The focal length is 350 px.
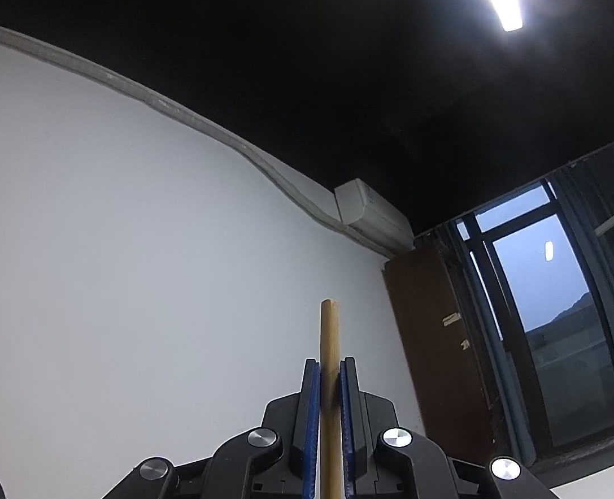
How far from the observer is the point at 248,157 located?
1657 millimetres

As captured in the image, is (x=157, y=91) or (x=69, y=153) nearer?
(x=69, y=153)

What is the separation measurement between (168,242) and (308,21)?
3.774 ft

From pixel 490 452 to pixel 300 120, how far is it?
2.213 m

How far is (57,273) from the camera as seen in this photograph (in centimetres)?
71.1

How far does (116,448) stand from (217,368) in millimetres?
419

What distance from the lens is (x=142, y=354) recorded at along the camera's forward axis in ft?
2.661

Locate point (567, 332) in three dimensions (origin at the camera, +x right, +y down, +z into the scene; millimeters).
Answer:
(2129, 617, 2193)

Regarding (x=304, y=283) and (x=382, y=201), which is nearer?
(x=304, y=283)

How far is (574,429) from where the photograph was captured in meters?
1.916

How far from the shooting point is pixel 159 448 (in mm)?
704

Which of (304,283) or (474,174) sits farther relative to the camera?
(474,174)

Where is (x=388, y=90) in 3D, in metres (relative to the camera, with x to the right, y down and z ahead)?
(0.441, -0.921, 1.806)

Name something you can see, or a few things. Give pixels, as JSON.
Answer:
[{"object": "darker tan stick", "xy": [331, 485]}]

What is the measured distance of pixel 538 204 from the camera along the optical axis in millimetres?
2580

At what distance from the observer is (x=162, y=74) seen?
1325mm

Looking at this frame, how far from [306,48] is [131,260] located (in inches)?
49.37

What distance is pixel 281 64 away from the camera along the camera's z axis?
5.040 ft
